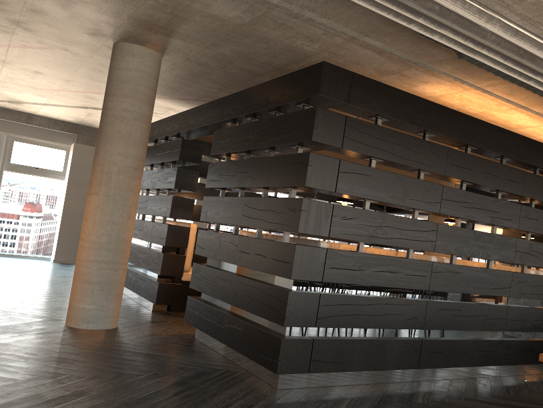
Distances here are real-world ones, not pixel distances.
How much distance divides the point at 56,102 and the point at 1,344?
6.92 m

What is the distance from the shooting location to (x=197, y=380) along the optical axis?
480 centimetres

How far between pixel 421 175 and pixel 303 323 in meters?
1.87

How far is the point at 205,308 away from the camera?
20.5ft

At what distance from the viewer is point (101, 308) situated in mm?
6609

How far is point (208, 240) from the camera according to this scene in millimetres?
6517

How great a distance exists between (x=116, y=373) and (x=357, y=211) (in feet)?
7.60

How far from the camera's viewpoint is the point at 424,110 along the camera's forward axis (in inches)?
204

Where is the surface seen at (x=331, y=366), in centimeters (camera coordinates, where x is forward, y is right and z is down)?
(481, 51, 141)

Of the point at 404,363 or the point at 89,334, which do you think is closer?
the point at 404,363

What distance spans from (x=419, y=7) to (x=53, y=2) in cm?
393

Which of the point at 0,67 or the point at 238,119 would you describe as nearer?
the point at 238,119

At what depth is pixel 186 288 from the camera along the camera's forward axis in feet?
27.5

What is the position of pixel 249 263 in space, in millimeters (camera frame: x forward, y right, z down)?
(5425, -180, 557)

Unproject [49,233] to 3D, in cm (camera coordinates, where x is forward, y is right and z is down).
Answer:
(1434, -481, 69)

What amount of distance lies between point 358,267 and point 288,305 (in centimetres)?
72

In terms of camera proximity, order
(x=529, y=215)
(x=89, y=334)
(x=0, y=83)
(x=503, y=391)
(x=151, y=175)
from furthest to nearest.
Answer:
(x=0, y=83) > (x=151, y=175) > (x=89, y=334) > (x=529, y=215) > (x=503, y=391)

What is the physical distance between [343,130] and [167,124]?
4530 millimetres

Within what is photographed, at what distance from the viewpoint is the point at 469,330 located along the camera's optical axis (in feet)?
18.1

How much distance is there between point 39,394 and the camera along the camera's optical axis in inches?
164

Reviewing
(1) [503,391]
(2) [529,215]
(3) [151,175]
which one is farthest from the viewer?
(3) [151,175]

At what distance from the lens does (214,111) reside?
277 inches

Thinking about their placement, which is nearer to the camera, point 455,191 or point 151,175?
point 455,191
